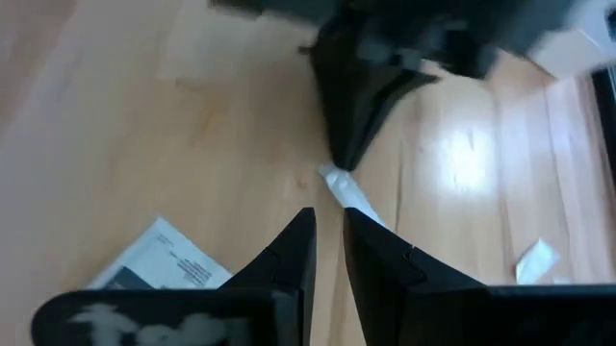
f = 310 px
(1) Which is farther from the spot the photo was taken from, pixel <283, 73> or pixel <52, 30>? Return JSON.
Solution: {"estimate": "pixel <283, 73>"}
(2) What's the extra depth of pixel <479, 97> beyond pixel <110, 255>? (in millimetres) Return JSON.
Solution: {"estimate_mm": 171}
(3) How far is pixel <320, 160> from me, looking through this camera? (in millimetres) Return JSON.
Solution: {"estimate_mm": 205}
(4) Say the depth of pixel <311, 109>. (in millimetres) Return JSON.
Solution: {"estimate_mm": 212}
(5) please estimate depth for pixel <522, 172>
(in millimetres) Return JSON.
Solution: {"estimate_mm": 313}
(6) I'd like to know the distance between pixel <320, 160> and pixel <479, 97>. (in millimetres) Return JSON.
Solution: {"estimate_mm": 206}
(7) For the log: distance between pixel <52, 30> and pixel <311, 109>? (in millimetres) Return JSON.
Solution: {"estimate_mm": 143}
